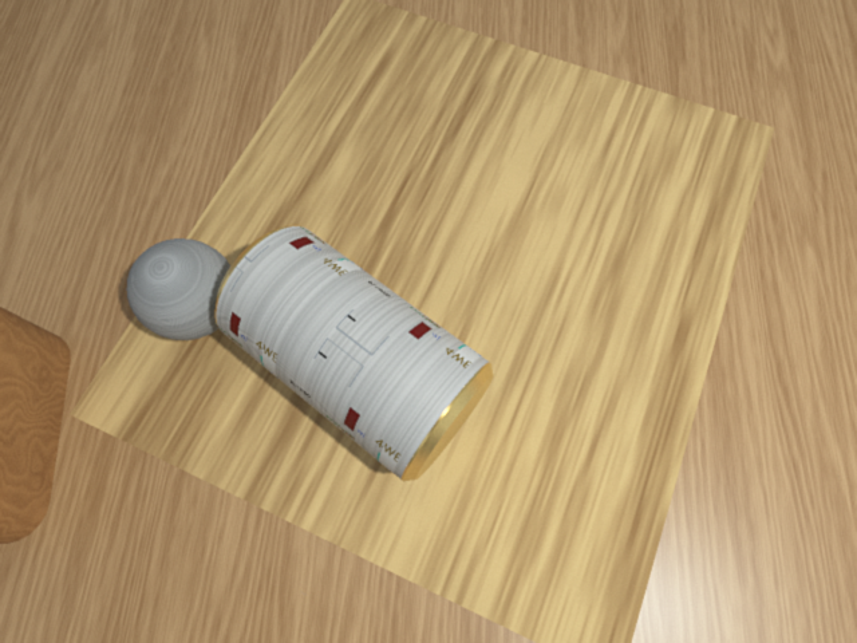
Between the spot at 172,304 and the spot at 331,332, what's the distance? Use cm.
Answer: 8.5
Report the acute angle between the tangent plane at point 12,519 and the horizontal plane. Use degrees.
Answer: 90
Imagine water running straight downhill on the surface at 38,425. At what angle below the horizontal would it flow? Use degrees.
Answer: 90
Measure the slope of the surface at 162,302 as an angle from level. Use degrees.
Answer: 37
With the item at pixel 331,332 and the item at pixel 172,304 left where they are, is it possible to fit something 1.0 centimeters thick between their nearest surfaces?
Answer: no
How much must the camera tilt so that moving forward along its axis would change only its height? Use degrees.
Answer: 20
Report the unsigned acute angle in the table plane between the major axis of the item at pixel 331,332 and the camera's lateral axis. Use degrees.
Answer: 38
